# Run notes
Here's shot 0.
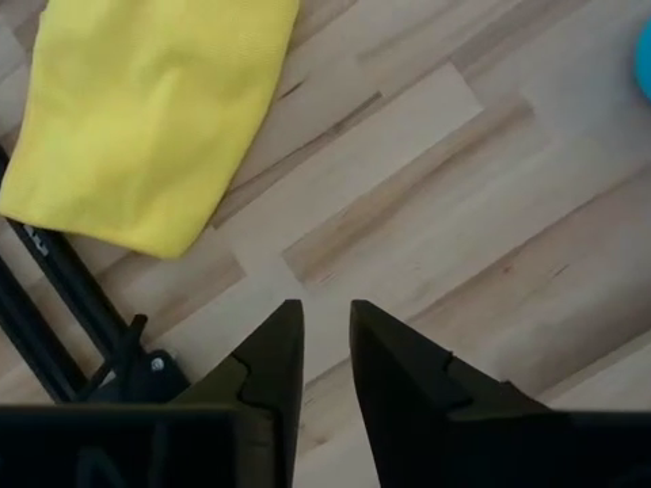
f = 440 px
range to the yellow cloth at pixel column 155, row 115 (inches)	12
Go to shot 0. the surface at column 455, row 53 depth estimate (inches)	12
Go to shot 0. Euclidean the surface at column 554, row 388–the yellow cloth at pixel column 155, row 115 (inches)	13
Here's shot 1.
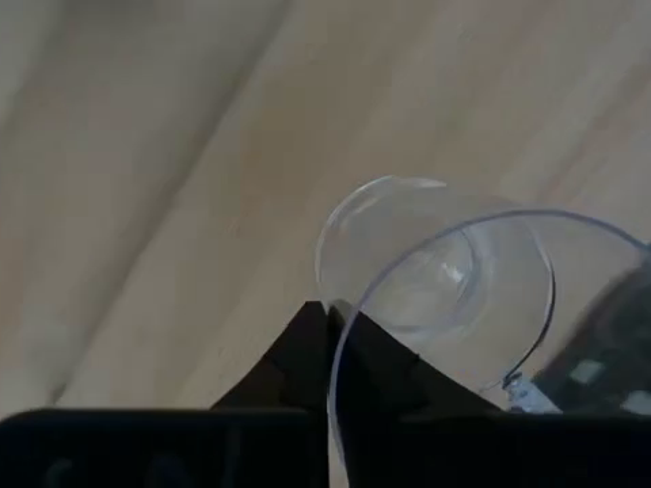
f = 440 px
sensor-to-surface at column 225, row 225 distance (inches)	7
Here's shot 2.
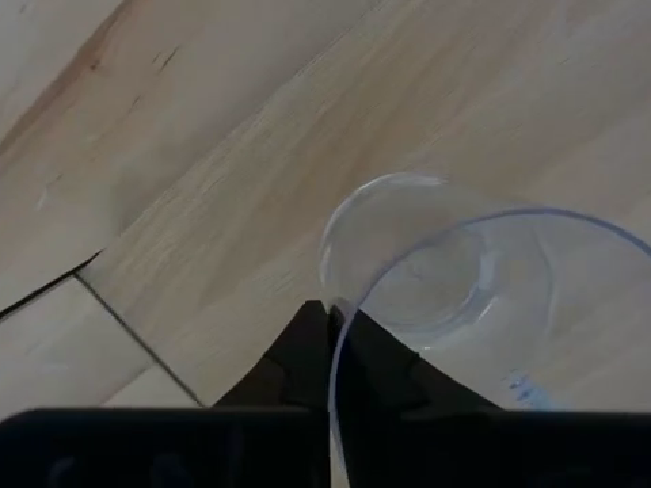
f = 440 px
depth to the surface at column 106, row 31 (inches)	7
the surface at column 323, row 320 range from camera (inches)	4
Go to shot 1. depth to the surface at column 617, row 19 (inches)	7
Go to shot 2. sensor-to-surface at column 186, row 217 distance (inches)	7
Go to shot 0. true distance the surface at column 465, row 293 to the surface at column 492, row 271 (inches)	1
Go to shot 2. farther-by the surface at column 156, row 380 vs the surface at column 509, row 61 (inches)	4
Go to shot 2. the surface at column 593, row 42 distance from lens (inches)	6
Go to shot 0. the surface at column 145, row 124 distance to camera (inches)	12
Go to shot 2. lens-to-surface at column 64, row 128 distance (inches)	8
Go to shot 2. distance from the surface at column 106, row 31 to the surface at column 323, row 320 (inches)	7
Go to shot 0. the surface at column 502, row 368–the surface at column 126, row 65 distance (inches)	14
